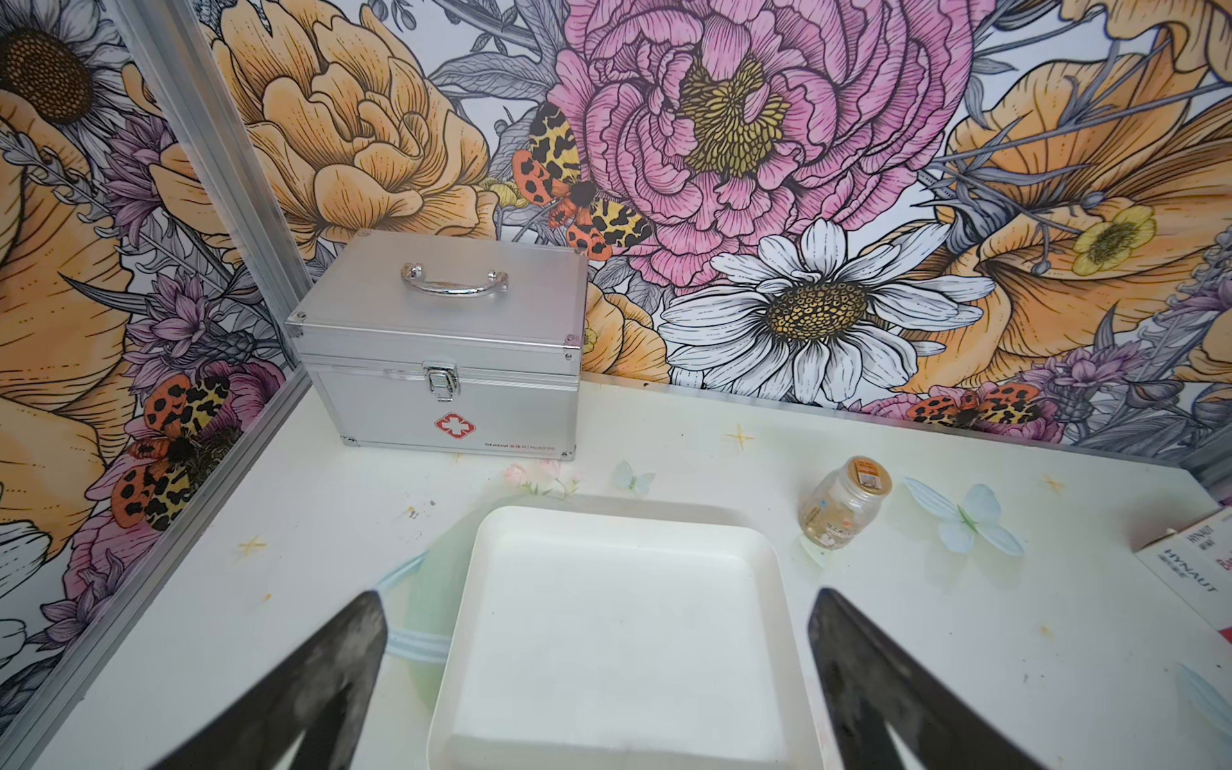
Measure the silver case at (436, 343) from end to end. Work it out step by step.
True size: about 24.8 cm
Edge pixels: (289, 333), (581, 353)
Apparent size = sqrt((581 - 289)^2 + (353 - 333)^2) = 293 px
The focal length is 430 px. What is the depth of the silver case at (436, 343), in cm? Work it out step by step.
Depth = focal length * true size / apparent size = 430 * 24.8 / 293 = 36.4 cm
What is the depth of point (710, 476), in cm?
48.7
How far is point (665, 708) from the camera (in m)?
0.34
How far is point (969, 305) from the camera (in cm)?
46.6
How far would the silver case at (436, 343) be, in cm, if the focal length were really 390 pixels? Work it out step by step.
Depth = focal length * true size / apparent size = 390 * 24.8 / 293 = 33.0 cm
